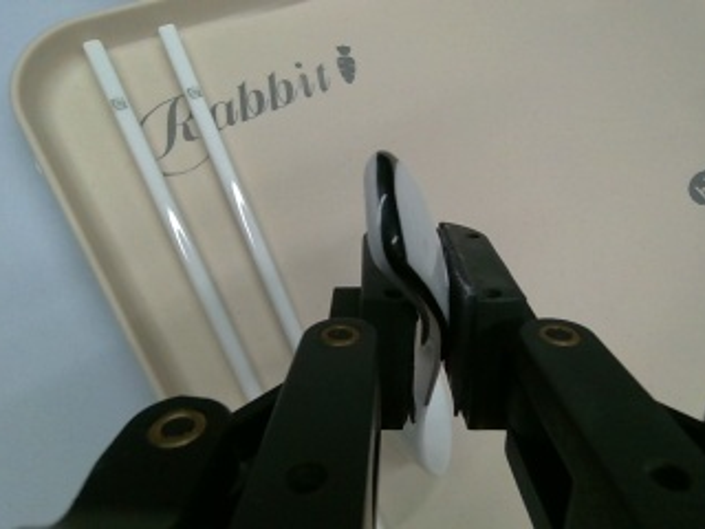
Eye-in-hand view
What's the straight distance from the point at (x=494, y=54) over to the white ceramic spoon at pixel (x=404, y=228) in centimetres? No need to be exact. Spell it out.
Nineteen centimetres
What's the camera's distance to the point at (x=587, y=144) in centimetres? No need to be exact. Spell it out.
Twenty-three centimetres
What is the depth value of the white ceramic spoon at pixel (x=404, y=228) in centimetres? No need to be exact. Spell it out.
Eight centimetres
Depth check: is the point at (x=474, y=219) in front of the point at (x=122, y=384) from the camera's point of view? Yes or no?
No
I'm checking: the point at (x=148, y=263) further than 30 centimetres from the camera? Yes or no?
No
